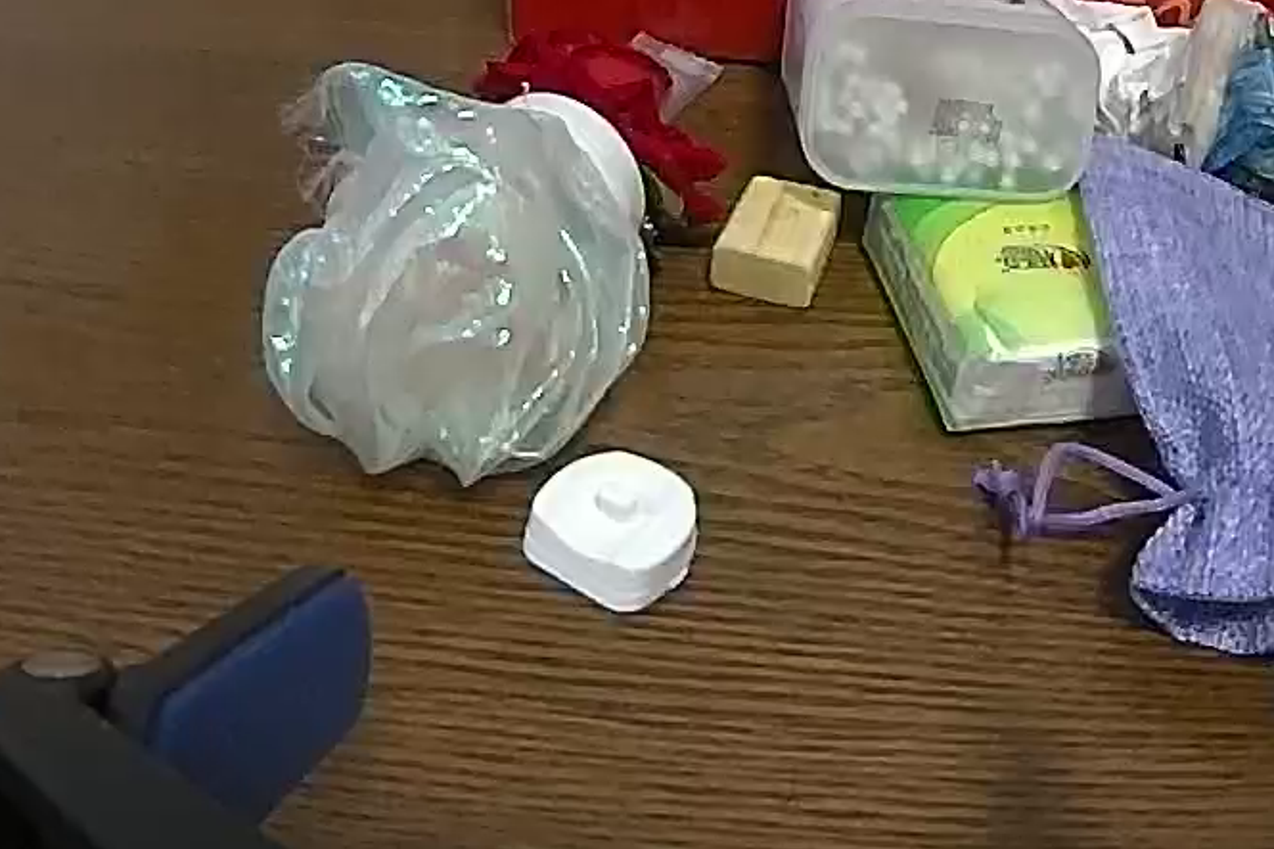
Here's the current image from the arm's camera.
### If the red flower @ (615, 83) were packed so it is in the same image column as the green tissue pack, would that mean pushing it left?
no

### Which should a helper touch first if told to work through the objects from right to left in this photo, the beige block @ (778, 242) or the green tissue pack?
the green tissue pack

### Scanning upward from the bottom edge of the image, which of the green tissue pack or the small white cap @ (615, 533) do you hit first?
the small white cap

